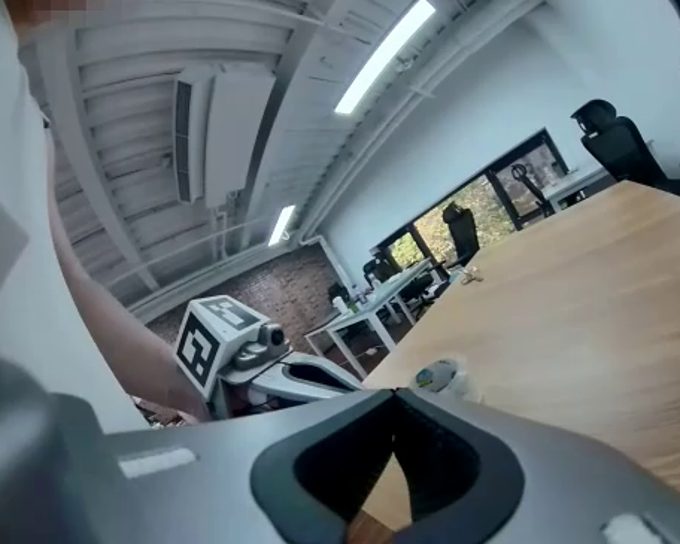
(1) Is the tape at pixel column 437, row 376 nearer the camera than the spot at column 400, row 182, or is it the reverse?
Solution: Looks like the tape at pixel column 437, row 376.
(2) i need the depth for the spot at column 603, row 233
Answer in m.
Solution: Roughly 0.314 m.
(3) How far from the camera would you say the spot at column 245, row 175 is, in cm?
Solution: About 241.5 cm from the camera.
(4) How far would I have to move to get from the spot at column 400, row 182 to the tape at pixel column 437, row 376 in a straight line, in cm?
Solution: It comes to 350.7 cm.
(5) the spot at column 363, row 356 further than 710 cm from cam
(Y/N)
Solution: N.
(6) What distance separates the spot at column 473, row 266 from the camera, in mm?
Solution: 855 mm.
